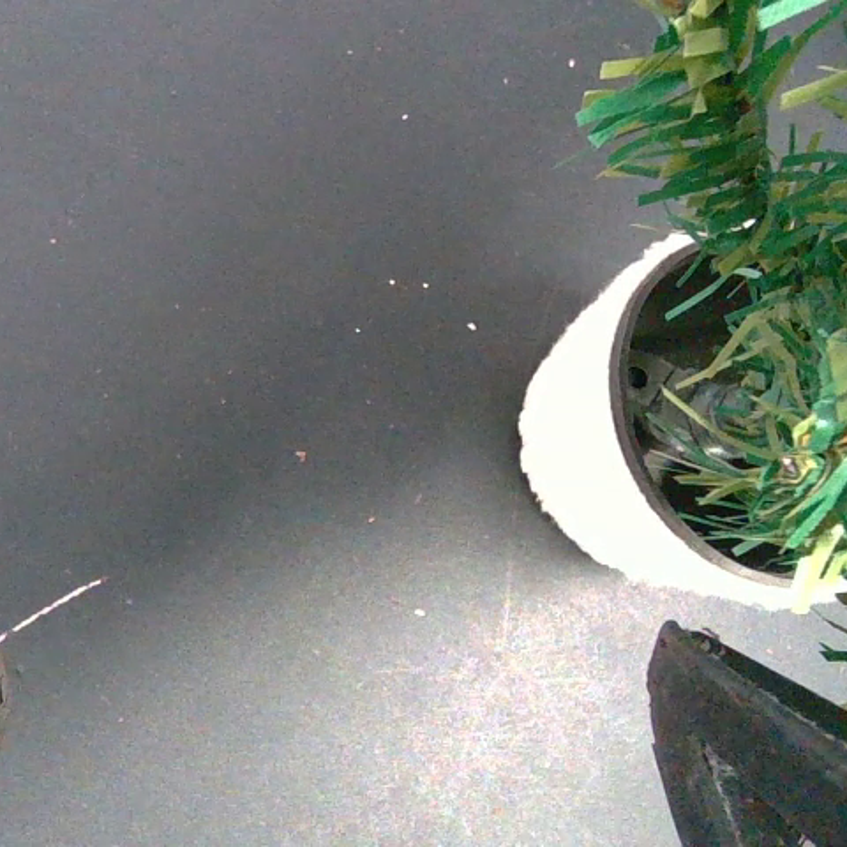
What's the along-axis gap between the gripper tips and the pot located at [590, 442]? 0.094 metres from the fingertips.
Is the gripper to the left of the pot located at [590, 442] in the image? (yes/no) Yes
